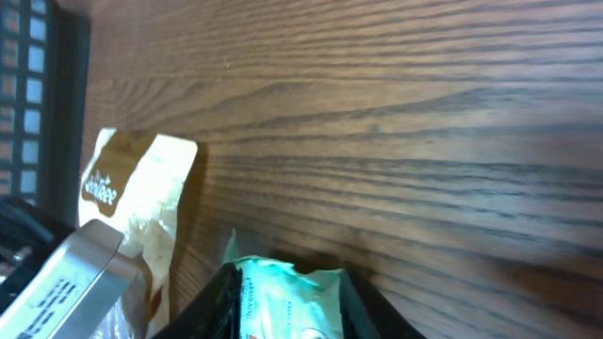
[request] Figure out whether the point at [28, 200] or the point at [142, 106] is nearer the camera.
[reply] The point at [142, 106]
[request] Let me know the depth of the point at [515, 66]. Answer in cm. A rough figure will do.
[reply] 10 centimetres
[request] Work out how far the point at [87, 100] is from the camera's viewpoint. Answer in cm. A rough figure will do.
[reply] 39 centimetres
